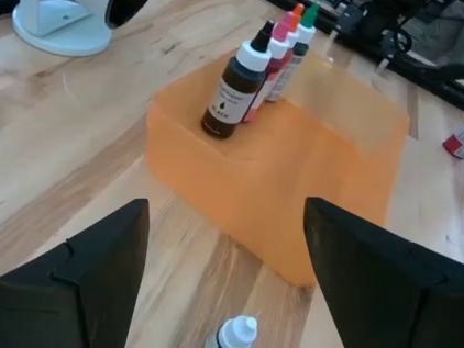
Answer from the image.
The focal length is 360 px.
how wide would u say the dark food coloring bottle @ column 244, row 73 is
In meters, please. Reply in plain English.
For the dark food coloring bottle @ column 244, row 73, the width is 0.033 metres.
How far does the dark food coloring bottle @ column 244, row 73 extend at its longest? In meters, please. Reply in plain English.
The length of the dark food coloring bottle @ column 244, row 73 is about 0.121 metres.
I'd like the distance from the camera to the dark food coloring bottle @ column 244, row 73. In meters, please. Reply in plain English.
The dark food coloring bottle @ column 244, row 73 appears at a camera distance of 0.312 metres.
